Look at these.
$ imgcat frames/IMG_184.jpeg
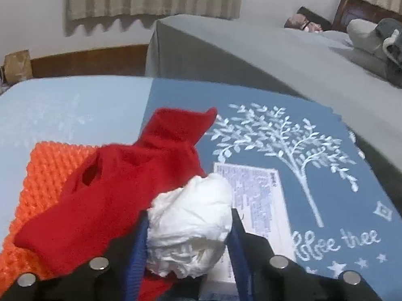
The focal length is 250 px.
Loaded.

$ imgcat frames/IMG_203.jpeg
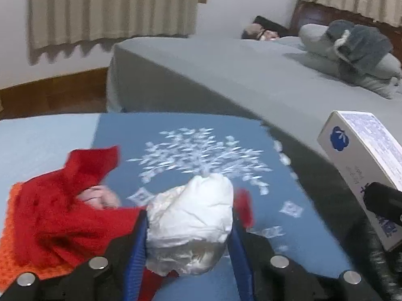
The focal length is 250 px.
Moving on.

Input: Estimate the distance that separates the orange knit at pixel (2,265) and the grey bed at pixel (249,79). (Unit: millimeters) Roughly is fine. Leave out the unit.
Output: 986
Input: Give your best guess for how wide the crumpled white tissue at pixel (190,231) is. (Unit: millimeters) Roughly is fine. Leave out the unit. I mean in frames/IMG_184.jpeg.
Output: 36
